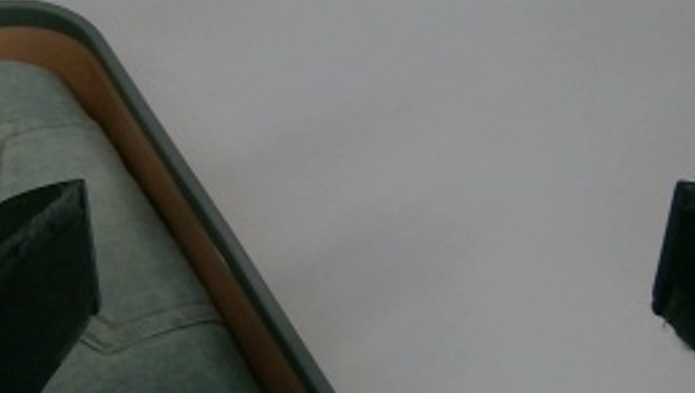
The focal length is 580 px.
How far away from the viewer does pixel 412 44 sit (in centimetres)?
37.4

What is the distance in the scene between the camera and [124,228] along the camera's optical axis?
0.198 m

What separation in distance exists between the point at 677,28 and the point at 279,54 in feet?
1.005

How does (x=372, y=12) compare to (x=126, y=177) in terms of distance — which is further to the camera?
(x=372, y=12)

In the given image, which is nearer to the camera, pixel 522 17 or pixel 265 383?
pixel 265 383

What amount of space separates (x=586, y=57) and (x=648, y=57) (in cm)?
5.1

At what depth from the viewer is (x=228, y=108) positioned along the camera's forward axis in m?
0.319

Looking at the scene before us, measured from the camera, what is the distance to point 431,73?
14.35 inches

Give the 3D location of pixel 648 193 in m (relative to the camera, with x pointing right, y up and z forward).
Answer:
(0.179, 0.002, 0.352)

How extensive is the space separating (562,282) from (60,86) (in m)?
0.260

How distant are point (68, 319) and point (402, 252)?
0.754 ft

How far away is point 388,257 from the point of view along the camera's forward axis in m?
0.295

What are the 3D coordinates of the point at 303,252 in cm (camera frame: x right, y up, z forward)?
(-2.2, -2.7, 28.7)

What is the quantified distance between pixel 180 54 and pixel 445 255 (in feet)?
0.617

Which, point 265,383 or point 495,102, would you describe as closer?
point 265,383

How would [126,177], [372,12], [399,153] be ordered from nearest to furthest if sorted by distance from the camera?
[126,177], [399,153], [372,12]

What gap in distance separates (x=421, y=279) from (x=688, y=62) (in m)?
0.280

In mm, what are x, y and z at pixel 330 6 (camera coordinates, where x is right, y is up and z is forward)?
(-12, 125, 375)

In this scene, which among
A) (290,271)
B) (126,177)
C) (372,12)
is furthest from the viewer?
(372,12)

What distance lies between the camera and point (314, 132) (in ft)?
1.061

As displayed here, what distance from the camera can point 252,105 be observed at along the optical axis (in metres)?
0.324

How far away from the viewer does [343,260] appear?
0.949 ft

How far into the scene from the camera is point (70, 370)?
0.543 feet
